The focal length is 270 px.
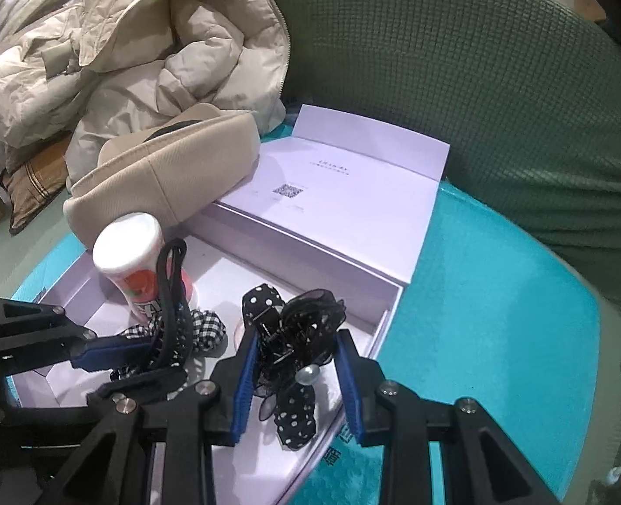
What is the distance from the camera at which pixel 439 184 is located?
30.8cm

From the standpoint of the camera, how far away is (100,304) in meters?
0.186

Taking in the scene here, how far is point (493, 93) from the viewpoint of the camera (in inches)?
8.55

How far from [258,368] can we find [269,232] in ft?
0.323

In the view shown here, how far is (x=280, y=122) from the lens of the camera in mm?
374

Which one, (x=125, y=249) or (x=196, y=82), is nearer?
(x=125, y=249)

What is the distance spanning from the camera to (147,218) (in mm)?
142

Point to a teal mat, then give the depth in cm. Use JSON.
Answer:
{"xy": [494, 313], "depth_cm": 18.9}

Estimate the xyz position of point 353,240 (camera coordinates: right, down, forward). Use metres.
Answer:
(0.028, -0.007, 0.171)

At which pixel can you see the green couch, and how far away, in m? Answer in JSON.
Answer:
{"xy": [494, 95], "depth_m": 0.218}

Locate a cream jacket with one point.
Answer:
(122, 51)

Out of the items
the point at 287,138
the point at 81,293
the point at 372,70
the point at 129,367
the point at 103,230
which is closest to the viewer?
the point at 129,367

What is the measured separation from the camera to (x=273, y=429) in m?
0.140

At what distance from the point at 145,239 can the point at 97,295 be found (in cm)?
11.6

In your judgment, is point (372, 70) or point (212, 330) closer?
point (212, 330)

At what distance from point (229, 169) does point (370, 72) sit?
0.254m

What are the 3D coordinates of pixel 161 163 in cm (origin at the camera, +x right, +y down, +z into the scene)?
(-8.8, -5.5, 13.7)

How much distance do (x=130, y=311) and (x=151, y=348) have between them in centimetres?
8.7

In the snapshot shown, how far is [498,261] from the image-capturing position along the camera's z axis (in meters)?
0.223

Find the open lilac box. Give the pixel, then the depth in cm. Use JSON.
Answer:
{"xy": [342, 209], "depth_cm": 19.8}

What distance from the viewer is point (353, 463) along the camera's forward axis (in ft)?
0.418

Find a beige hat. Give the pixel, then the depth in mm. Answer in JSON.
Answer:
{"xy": [167, 182], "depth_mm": 145}
